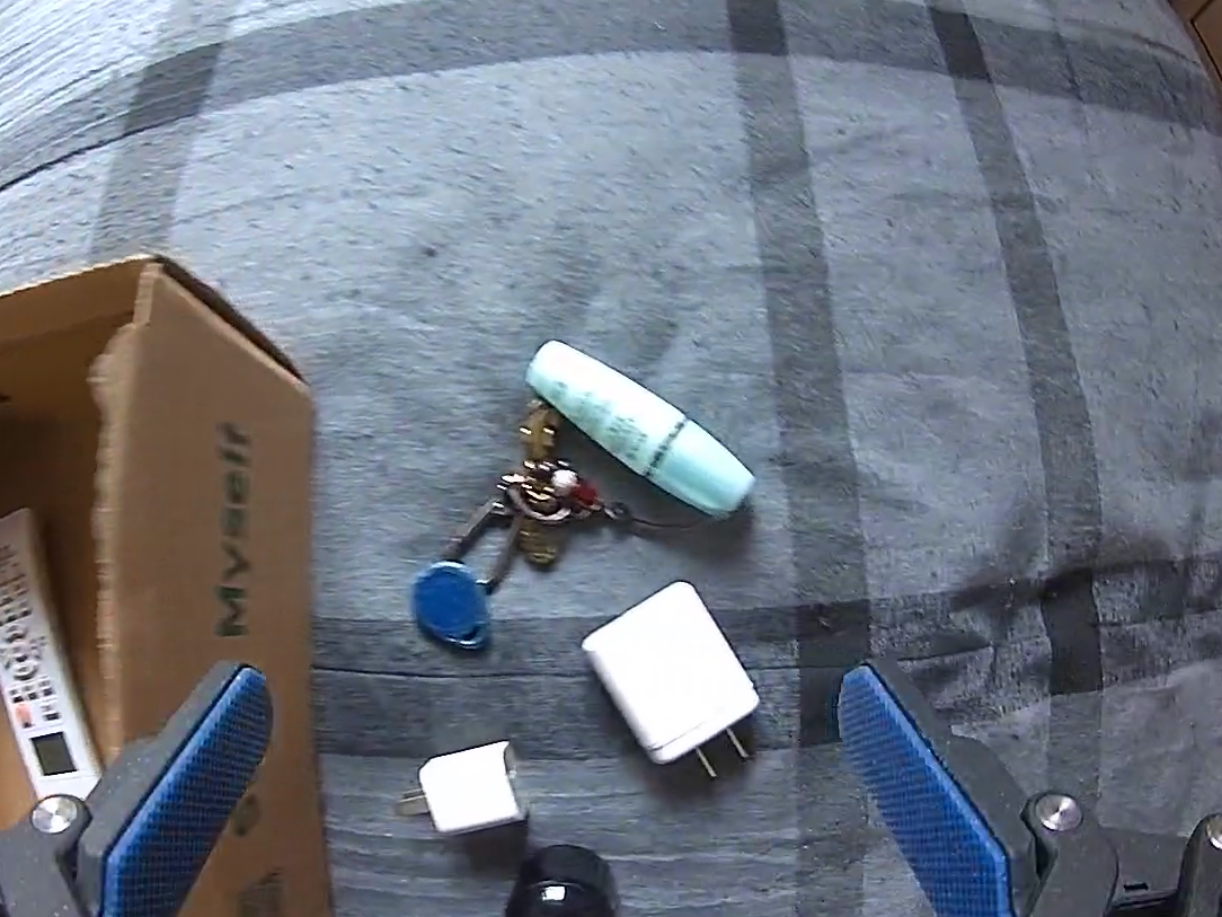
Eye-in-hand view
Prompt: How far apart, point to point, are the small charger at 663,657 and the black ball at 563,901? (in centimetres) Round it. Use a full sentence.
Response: distance from the small charger at 663,657 to the black ball at 563,901 is roughly 9 centimetres

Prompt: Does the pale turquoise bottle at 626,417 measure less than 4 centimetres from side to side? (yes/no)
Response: yes

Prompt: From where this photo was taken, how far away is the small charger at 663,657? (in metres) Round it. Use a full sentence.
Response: The camera is separated from the small charger at 663,657 by 0.22 metres.

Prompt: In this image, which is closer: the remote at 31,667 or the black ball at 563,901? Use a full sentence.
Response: Weighing the remote at 31,667 against the black ball at 563,901 for camera distance, the nearer is the black ball.

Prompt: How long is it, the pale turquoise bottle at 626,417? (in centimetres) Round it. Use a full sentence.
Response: In real life, the pale turquoise bottle at 626,417 is about 9 centimetres long.

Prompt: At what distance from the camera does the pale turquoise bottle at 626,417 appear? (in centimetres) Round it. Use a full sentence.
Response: From the lens, the pale turquoise bottle at 626,417 is about 24 centimetres away.

